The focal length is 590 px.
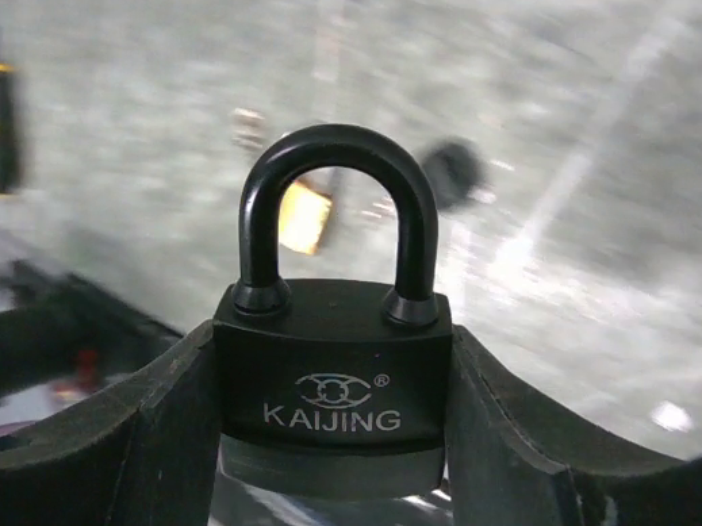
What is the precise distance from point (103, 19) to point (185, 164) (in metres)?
0.114

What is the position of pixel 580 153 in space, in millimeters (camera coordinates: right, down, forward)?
(81, -39, 205)

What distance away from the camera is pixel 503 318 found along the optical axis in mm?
237

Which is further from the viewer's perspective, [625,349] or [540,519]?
[625,349]

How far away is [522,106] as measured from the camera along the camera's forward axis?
0.705 feet

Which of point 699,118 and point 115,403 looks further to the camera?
point 699,118

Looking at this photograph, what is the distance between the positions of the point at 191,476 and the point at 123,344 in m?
0.339

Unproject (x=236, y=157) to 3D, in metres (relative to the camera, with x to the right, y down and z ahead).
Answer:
(-0.062, -0.057, 0.317)

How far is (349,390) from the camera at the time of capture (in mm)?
124

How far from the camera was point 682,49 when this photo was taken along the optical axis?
0.590 ft

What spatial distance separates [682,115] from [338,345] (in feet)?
0.459

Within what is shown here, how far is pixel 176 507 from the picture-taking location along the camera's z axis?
0.101 metres

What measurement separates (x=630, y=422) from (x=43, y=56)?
43.9 cm

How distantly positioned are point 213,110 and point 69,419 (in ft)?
0.853

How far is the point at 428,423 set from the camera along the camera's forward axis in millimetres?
129

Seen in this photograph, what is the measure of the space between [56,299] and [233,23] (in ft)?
0.909

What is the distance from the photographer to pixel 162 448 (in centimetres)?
9.4

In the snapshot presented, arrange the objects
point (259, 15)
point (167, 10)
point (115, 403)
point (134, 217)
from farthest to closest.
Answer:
1. point (134, 217)
2. point (167, 10)
3. point (259, 15)
4. point (115, 403)

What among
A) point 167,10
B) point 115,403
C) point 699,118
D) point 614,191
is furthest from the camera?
point 167,10

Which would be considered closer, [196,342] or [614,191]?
[196,342]

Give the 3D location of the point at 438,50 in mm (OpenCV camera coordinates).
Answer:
(35, -84, 231)

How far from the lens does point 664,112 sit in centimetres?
18.7

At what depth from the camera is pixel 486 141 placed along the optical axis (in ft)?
0.743
